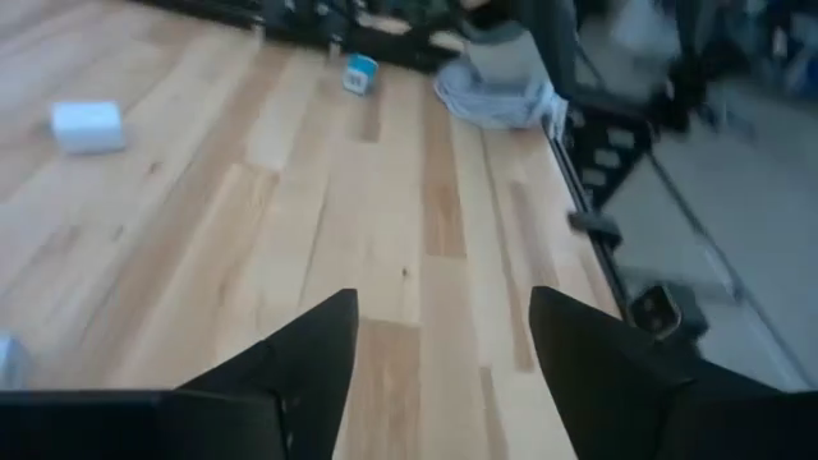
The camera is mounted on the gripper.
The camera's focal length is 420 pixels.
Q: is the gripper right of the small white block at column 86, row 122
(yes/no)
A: yes
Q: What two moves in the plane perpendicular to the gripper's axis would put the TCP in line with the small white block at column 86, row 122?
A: left: 10.9 in and up: 1.1 in
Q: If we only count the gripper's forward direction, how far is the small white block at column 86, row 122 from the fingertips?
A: about 9.8 in
